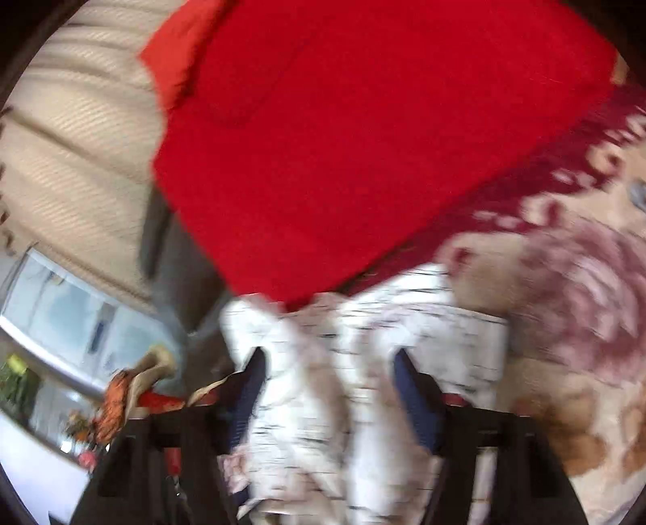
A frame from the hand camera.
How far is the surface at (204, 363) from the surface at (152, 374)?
0.197 m
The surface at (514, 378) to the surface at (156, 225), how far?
0.765 m
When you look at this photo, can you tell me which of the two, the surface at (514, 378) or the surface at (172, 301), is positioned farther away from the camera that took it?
the surface at (172, 301)
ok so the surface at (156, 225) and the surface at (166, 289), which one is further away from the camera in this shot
the surface at (166, 289)
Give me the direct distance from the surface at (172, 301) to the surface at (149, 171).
0.462 m
